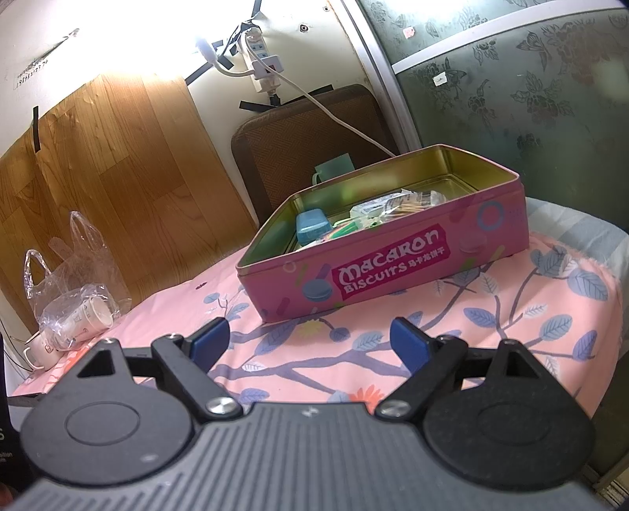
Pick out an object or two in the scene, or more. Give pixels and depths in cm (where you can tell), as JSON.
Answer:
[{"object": "white mug", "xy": [41, 348]}, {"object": "cable", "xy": [318, 103]}, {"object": "teal case", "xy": [313, 226], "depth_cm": 41.6}]

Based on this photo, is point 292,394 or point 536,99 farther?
point 536,99

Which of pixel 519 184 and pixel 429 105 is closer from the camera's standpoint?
pixel 519 184

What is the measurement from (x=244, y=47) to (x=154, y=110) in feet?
0.79

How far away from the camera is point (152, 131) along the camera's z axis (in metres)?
0.54

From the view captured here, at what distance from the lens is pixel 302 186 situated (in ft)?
2.13

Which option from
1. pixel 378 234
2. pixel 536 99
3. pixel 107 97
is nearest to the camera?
pixel 378 234

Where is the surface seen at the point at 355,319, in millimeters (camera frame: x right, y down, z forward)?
(44, 62, 262)

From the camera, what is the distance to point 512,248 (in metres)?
0.23

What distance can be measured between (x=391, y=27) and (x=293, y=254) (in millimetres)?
562

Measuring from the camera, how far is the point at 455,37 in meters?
0.35

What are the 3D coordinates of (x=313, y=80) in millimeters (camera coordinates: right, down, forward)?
(13, -410, 619)

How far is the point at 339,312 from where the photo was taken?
0.924 feet

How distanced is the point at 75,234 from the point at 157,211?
22.5cm

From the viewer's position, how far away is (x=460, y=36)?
13.51 inches

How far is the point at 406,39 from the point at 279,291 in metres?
0.56

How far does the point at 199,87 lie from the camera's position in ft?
1.81

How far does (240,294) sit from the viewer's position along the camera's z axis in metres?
0.40
